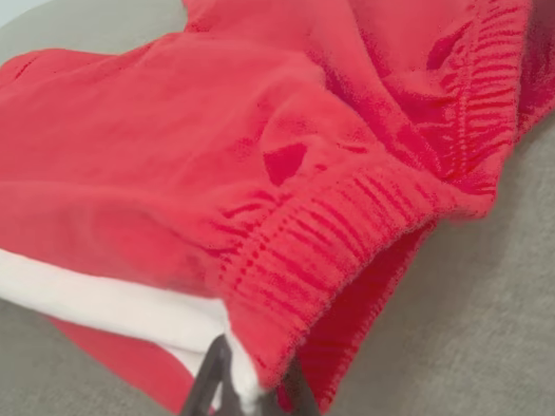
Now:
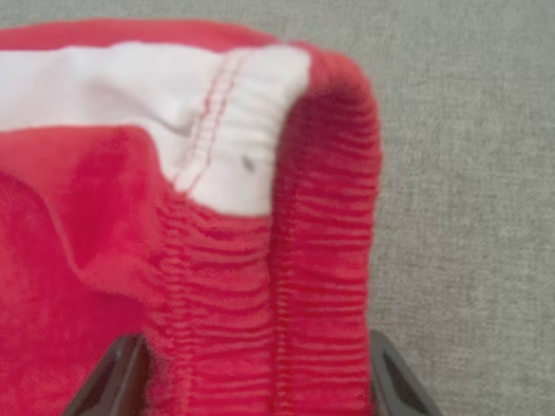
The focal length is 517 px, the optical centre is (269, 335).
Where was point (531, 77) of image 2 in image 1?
out of view
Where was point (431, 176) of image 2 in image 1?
out of view
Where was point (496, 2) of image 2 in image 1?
out of view
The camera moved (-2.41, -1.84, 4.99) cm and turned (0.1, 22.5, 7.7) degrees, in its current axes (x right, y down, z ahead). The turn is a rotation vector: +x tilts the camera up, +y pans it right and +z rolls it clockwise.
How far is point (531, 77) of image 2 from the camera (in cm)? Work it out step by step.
In image 1: out of view, so can't triangulate
Depth by eye ≈ 14.4 cm
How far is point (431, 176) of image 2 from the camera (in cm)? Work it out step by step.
In image 1: out of view, so can't triangulate
Depth by eye ≈ 12.8 cm
